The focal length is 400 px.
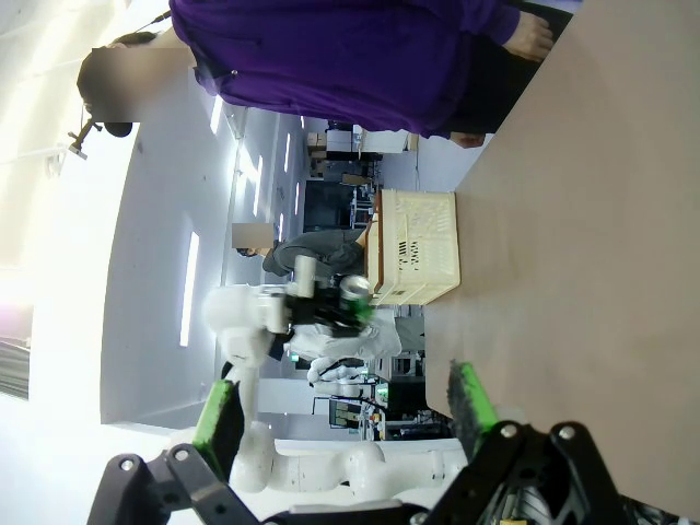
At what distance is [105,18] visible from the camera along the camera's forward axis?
2.309m

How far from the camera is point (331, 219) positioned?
5.267 metres

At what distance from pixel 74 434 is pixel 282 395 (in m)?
2.524

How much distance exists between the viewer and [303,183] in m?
5.259

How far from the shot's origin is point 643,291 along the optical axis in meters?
0.333

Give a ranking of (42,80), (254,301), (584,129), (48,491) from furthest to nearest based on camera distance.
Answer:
(42,80) → (48,491) → (254,301) → (584,129)

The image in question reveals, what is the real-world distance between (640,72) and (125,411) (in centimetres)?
272.3

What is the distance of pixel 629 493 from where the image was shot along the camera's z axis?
303mm

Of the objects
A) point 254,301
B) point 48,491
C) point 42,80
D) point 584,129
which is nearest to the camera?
point 584,129

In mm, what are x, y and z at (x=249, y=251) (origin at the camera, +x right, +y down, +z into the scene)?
(-651, -129, 2514)

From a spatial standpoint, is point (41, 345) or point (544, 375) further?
point (41, 345)

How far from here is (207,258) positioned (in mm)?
3518

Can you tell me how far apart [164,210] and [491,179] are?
8.509ft

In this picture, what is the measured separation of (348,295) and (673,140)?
2.000 ft

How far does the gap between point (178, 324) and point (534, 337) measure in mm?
2899

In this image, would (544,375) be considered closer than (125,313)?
Yes

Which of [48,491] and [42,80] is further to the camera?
[42,80]

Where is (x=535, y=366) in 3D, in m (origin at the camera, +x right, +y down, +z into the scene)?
(0.291, 0.151, 0.569)

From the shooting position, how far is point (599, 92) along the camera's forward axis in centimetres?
38.4

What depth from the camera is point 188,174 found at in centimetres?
308.7

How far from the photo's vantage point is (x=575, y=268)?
470mm

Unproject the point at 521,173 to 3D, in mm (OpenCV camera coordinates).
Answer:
(295, -169, 632)

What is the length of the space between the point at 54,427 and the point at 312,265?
2151 millimetres
